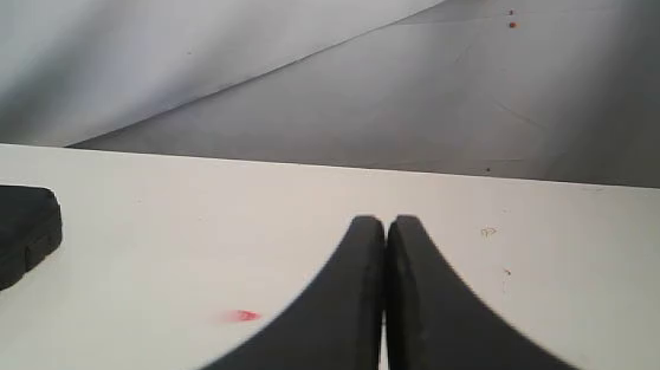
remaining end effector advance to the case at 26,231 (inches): 12
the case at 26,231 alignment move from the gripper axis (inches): 11 left / 7 down
